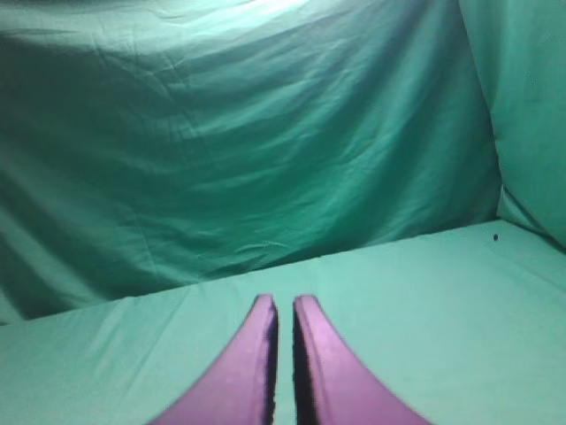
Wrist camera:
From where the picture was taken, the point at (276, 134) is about 72.8 cm away.
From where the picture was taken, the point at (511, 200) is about 71.2 cm away.
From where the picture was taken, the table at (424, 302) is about 54.7 cm away.
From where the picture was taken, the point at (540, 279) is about 53.6 cm away.
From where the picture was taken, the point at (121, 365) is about 58.2 cm away.
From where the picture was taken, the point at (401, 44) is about 69.1 cm away.
